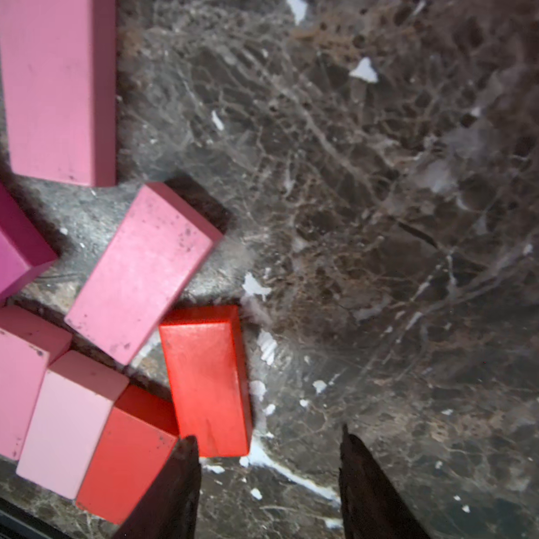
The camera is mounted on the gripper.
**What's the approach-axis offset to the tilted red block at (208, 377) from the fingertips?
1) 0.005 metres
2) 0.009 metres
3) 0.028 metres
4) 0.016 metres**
3) 0.028 metres

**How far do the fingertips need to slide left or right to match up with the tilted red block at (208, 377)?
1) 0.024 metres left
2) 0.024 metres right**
1) 0.024 metres left

